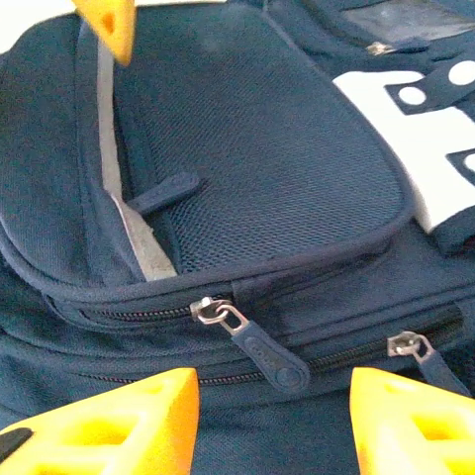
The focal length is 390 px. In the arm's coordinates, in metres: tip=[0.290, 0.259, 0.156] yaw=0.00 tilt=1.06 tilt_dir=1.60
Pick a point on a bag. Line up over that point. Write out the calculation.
Bag: at (195, 207)
Spot straight below the gripper: (282, 430)
Offset right in the picture ≈ -0.030 m
Offset up in the picture ≈ 0.071 m
Picture right, in the arm's axes = (cos(yaw), sin(yaw)) = (cos(0.00), sin(0.00)) = (1.000, 0.000)
Picture up, in the arm's axes = (-sin(yaw), cos(yaw)) = (0.000, 1.000)
Move = offset right · picture right + offset up · picture up = -0.030 · (1.000, 0.000) + 0.071 · (0.000, 1.000) = (-0.030, 0.071) m
Target = tip + move = (0.290, 0.259) + (-0.030, 0.071) = (0.260, 0.330) m
Length of the move = √((-0.030)² + 0.071²) = 0.077 m
Lined up before the move (within 0.02 m)? 0.077 ≥ 0.02, so no
